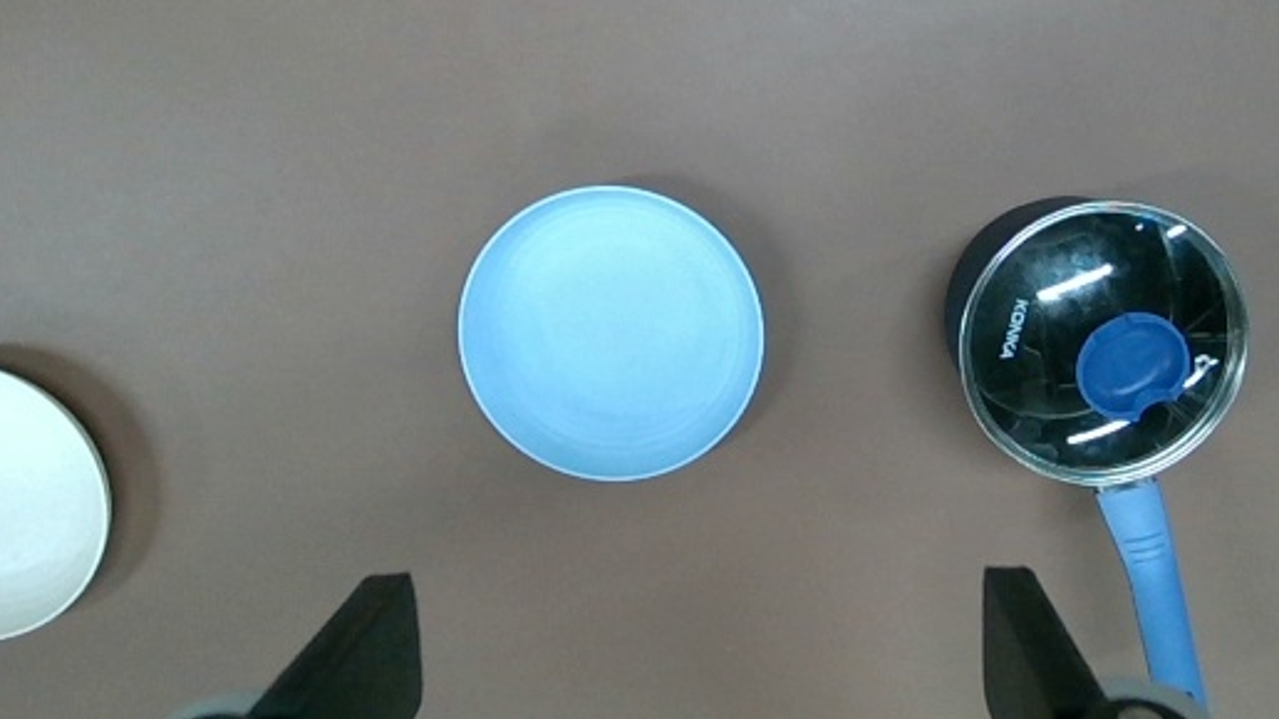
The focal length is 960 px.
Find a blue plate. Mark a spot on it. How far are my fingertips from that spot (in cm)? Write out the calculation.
Where the fingertips would meet: pixel (701, 588), depth ≈ 16.4 cm
Blue plate: pixel (613, 321), depth ≈ 64.5 cm
Forward = object depth - fingertip depth = 64.5 - 16.4 = 48.1 cm
Right of the fingertips ≈ -9.1 cm
Down from the fingertips ≈ -0.5 cm
Total distance = √(forward² + right² + down²) = √(48.1² + (-9.1)² + (-0.5)²) = 49.0 cm
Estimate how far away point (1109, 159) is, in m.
0.630
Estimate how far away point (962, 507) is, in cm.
66.8
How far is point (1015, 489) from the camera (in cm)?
66.6
